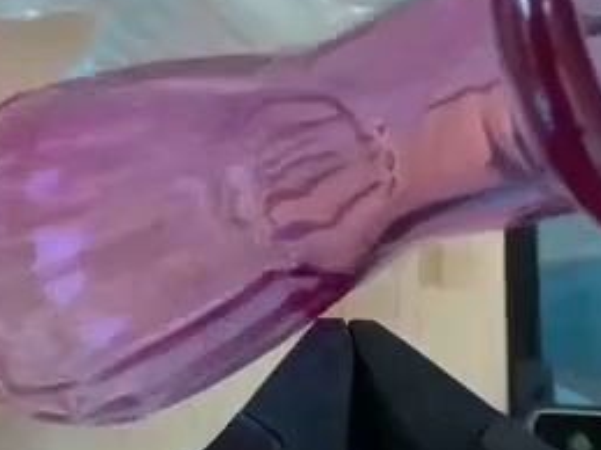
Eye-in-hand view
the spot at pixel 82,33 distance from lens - 7.2in
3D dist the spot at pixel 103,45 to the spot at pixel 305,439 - 5.6in
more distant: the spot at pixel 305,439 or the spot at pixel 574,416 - the spot at pixel 574,416
